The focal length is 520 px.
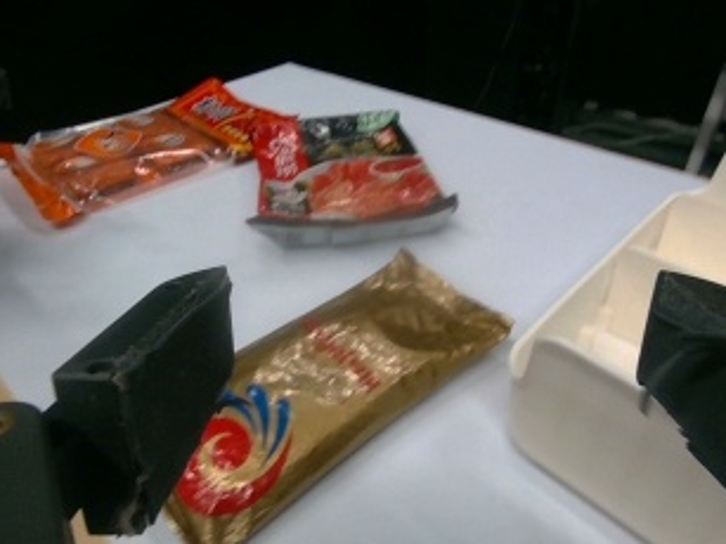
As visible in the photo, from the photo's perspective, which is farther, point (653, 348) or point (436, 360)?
point (436, 360)

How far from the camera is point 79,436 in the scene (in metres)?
0.07

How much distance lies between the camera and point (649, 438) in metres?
0.17

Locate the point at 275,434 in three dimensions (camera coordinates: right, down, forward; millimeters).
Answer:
(-39, 73, 233)

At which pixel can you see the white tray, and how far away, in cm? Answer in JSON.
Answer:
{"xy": [712, 263], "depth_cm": 30.9}

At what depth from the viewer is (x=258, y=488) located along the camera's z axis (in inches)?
8.63

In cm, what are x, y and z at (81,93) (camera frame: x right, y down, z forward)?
(-60.0, -38.2, 111.9)

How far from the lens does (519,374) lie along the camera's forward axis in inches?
8.64

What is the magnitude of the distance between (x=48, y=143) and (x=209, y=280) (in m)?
0.51

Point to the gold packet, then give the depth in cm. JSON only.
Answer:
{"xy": [322, 381], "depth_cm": 25.3}

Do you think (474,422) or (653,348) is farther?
(474,422)

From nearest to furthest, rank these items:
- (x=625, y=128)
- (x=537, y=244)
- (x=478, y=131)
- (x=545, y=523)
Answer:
1. (x=545, y=523)
2. (x=537, y=244)
3. (x=478, y=131)
4. (x=625, y=128)

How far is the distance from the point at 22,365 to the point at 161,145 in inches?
10.34

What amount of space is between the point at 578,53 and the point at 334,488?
67.03 inches

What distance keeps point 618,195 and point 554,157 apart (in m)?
0.08

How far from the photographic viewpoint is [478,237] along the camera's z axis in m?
0.39

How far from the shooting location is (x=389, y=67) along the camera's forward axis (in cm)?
166.2

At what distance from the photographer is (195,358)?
0.08m

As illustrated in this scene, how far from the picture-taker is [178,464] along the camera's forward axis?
7.6cm
